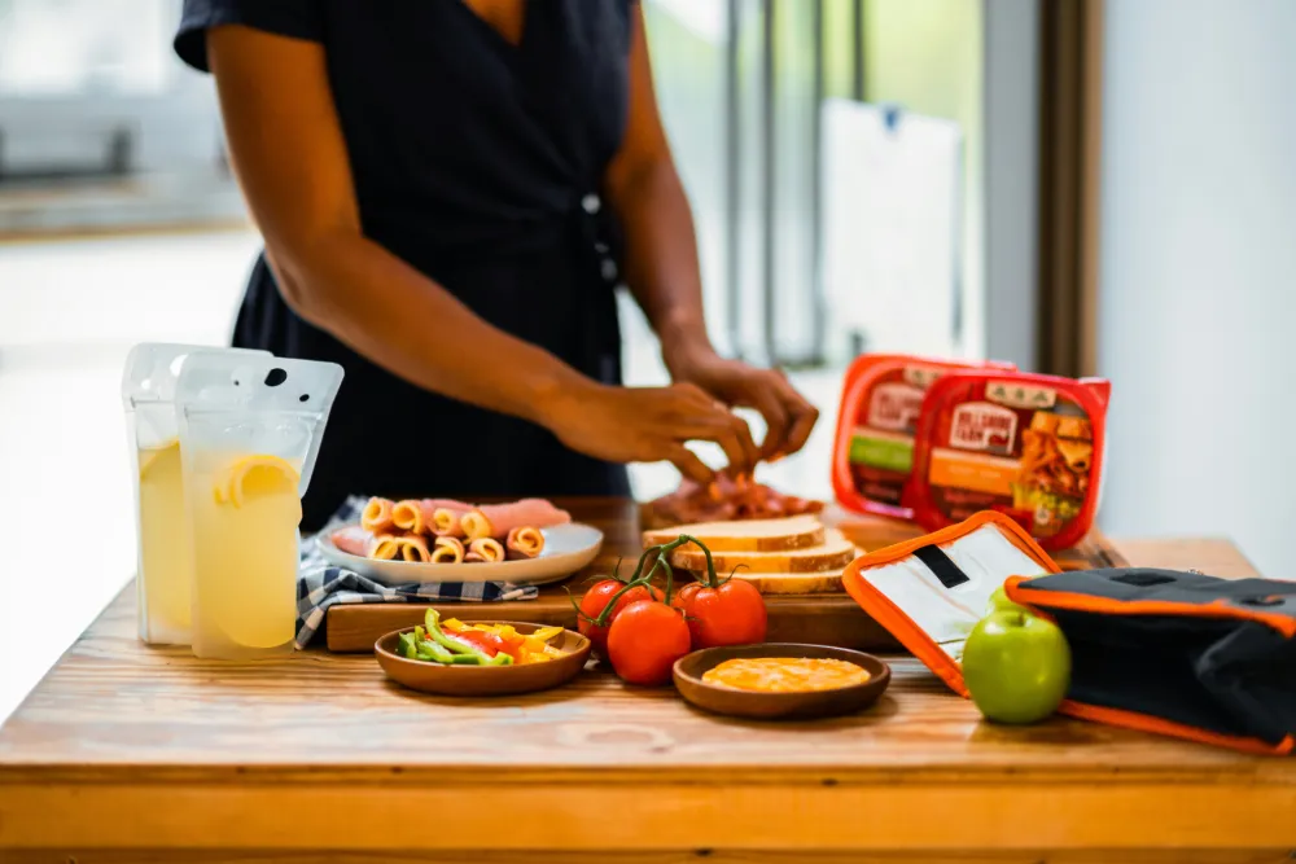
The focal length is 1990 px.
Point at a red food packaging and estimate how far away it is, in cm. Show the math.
Position in the image: (1011, 451)
Opposite edges: (915, 454), (1104, 451)
Size in pixels = sqrt((1104 - 915)^2 + (454 - 451)^2) = 189 px
Physical size: about 15.8 cm
Depth = focal length * physical size / size in pixels = 1990 * 15.8 / 189 = 166.4 cm
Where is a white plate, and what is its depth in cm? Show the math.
Position in the image: (517, 573)
Opposite edges: (325, 560), (598, 555)
Size in pixels = sqrt((598 - 325)^2 + (560 - 555)^2) = 273 px
Physical size: about 21.1 cm
Depth = focal length * physical size / size in pixels = 1990 * 21.1 / 273 = 153.8 cm
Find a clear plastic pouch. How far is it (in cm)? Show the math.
Position in the image: (249, 492)
Opposite edges: (239, 658), (257, 358)
Size in pixels = sqrt((257 - 239)^2 + (658 - 358)^2) = 301 px
Physical size: about 21.9 cm
Depth = focal length * physical size / size in pixels = 1990 * 21.9 / 301 = 144.8 cm
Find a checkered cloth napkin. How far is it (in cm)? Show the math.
Position in the image: (364, 590)
Opposite edges: (297, 579), (535, 592)
Size in pixels = sqrt((535 - 297)^2 + (592 - 579)^2) = 238 px
Physical size: about 18.1 cm
Depth = focal length * physical size / size in pixels = 1990 * 18.1 / 238 = 151.3 cm
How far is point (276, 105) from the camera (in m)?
1.750
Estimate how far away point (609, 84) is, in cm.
200.6
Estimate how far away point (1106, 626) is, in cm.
130.3
